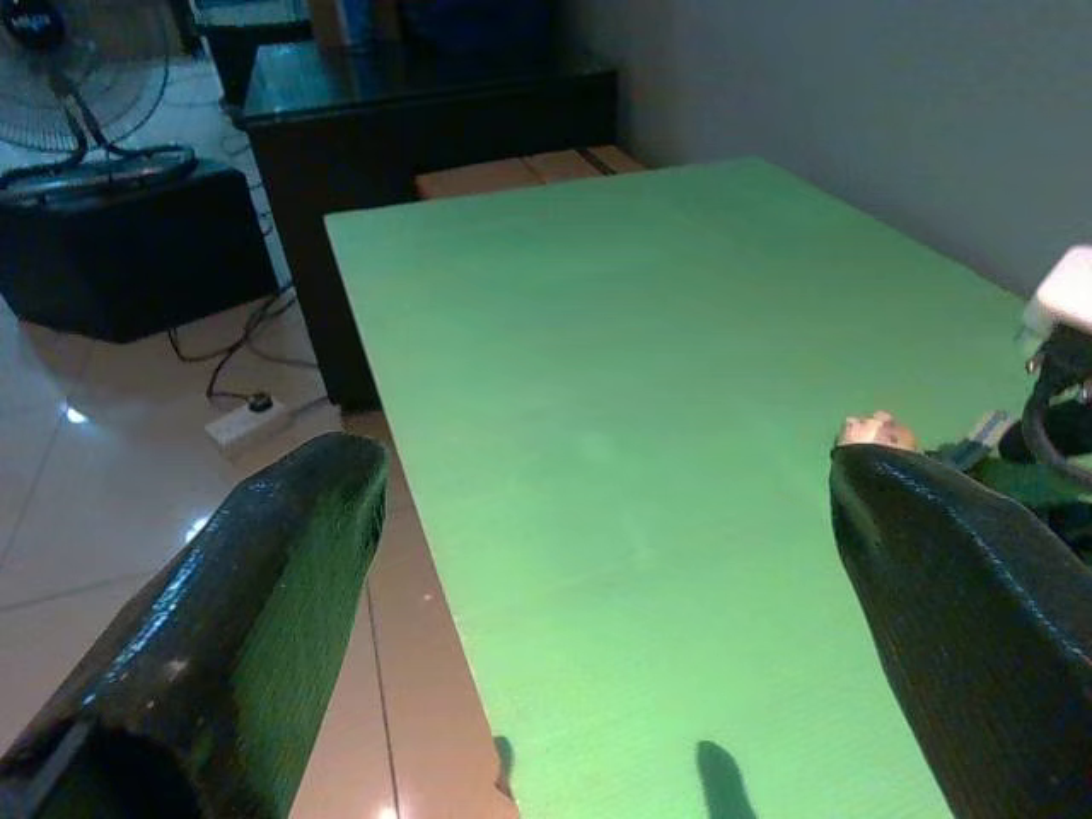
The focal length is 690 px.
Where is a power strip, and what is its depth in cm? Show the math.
Location: (263, 417)
Edge pixels: (217, 445), (282, 404)
Size in pixels = √((282 − 217)² + (445 − 404)²) = 77 px
Actual size ≈ 11.8 cm
Depth = focal length × actual size / size in pixels = 690 × 11.8 / 77 = 105.7 cm
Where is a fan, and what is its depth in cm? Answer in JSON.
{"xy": [81, 60], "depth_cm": 122.0}
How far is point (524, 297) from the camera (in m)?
0.504
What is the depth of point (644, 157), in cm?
98.6
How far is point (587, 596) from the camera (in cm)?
30.7
